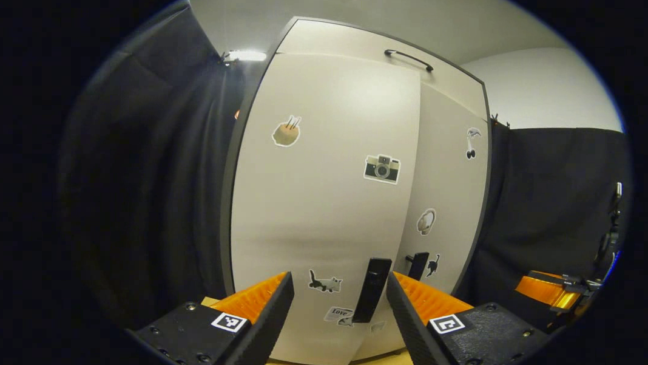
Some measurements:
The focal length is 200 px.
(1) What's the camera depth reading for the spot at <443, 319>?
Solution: Approximately 55 mm
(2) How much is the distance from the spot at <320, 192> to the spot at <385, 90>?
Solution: Approximately 199 mm
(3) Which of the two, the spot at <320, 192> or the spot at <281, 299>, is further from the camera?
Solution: The spot at <320, 192>
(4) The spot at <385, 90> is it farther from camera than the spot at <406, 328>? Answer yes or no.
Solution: Yes
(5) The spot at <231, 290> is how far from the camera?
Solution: Approximately 241 mm
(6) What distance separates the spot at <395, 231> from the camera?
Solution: Approximately 252 mm
